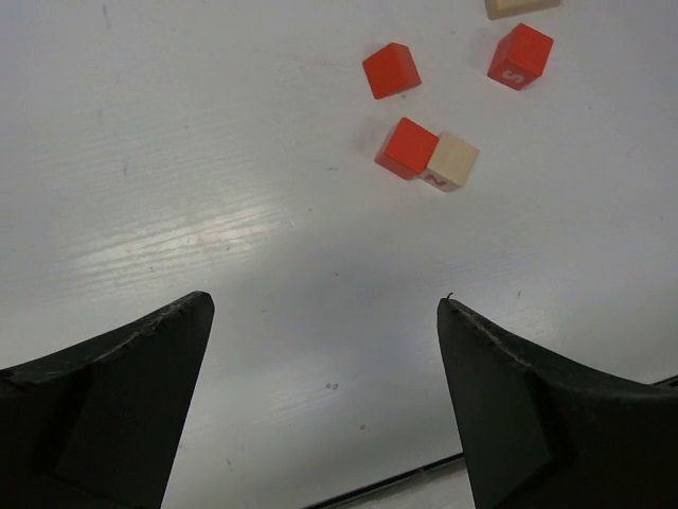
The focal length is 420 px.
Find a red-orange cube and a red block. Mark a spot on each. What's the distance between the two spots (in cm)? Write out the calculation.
Red-orange cube: at (521, 57), depth ~ 29.3 cm
Red block: at (392, 71), depth ~ 29.4 cm
Offset across the image ~ 9.3 cm
Depth offset = 29.4 - 29.3 = 0.1 cm
Straight-line distance = sqrt(offset across the image**2 + depth offset**2) = sqrt(9.3**2 + 0.1**2) = 9.3 cm
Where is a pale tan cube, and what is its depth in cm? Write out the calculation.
Pixel: (452, 159)
Edges: (438, 188), (461, 140)
Size in the image = sqrt((461 - 438)**2 + (188 - 140)**2) = 53 px
Physical size ~ 3.7 cm
Distance = focal length * physical size / size in the image = 420 * 3.7 / 53 = 29.3 cm
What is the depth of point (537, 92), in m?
0.328
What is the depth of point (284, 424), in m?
0.303
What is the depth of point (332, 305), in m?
0.306
